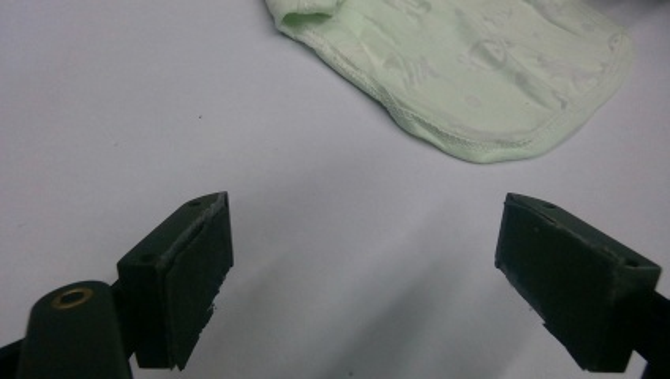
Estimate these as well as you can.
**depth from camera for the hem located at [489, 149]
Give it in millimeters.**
157 mm

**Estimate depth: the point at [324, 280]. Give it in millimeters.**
120 mm

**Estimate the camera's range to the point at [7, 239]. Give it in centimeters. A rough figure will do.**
11 cm

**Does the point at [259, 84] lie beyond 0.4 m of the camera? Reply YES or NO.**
NO

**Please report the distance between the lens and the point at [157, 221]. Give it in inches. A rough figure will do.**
5 in

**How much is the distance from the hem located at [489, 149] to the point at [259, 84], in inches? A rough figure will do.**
4 in

